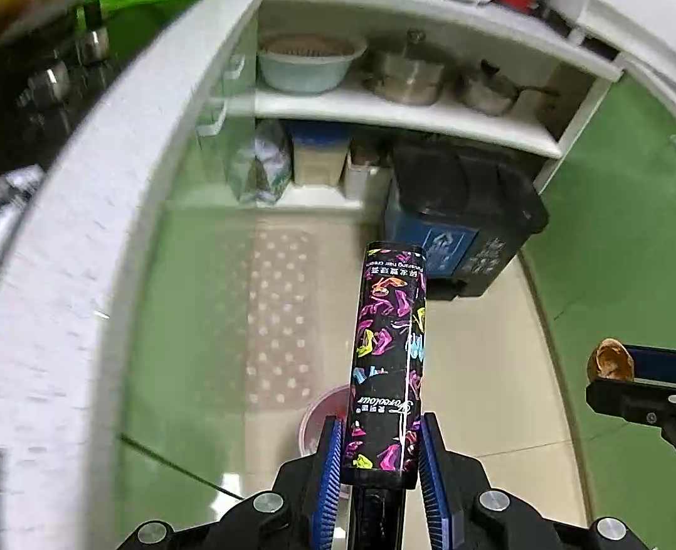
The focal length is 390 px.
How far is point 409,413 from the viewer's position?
104 millimetres

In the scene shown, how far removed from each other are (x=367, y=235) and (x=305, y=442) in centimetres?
78.8

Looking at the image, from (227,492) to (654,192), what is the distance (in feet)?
3.468

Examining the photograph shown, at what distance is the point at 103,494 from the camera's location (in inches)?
5.08

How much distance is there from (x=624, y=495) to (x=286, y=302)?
1.062m

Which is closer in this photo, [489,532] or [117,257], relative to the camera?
[489,532]

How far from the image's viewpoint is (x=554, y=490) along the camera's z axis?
0.802 m

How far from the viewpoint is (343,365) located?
98.9 cm

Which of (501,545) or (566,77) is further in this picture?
(566,77)

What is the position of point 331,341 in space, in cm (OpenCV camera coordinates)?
(-1.8, 17.9, 102.5)

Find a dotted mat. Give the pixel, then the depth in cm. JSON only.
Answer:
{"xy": [276, 311], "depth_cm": 106.4}

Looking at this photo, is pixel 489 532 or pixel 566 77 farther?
pixel 566 77

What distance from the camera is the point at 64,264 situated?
0.178 metres

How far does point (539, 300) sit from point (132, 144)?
123.4 cm

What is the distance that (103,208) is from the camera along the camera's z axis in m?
0.205

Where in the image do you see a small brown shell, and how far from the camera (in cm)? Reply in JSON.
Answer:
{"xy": [611, 360], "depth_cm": 16.4}

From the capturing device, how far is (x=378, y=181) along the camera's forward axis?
3.742 feet

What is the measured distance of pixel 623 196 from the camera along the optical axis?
2.481 ft

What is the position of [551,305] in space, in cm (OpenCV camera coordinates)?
(67.1, 7.9, 108.0)
